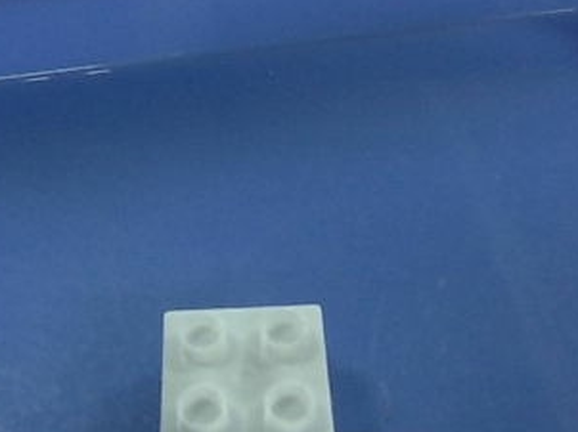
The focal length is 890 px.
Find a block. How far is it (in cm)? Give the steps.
Pixel: (244, 373)
Edge pixels: (163, 390), (328, 382)
Span in pixels = √((328 - 163)² + (390 - 382)²) = 165 px
Real span ≈ 3.2 cm
Distance from the camera = focal length × real span / span in pixels = 890 × 3.2 / 165 = 17.3 cm
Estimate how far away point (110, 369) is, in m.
0.198
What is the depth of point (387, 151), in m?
0.237
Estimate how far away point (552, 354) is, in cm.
19.6
